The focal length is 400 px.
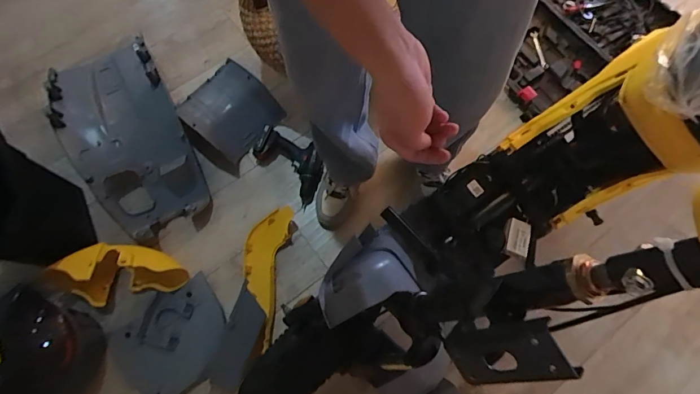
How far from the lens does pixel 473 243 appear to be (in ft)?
3.007

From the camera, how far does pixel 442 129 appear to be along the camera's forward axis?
42.5 cm

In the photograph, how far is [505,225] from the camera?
93.7 centimetres

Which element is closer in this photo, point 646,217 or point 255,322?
point 255,322

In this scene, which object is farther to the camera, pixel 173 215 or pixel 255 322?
pixel 173 215

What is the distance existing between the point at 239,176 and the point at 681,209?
1.305m

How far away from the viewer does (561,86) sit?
1299 mm

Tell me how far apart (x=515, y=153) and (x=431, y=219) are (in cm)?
26.5

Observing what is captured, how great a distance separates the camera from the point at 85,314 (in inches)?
39.42

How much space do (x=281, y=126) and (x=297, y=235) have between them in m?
0.358

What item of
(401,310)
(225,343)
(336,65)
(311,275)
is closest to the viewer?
(401,310)

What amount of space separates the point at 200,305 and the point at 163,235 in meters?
0.236

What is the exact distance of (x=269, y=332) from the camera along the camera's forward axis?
1.030 metres

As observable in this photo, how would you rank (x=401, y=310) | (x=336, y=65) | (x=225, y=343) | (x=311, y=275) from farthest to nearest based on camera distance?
(x=311, y=275) → (x=225, y=343) → (x=336, y=65) → (x=401, y=310)

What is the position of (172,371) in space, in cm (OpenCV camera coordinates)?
(-43.0, 42.3, 95.9)

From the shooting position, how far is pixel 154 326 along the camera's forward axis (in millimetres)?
1025

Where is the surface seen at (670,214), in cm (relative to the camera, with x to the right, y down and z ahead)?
(93.4, 5.0, 115.4)

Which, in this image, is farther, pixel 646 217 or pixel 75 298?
pixel 646 217

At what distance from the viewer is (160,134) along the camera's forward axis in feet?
3.850

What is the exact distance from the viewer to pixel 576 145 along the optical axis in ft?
3.202

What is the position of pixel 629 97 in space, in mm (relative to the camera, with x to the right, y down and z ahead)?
(486, -172, 688)

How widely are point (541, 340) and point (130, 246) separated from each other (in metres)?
1.040

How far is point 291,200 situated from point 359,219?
209 millimetres
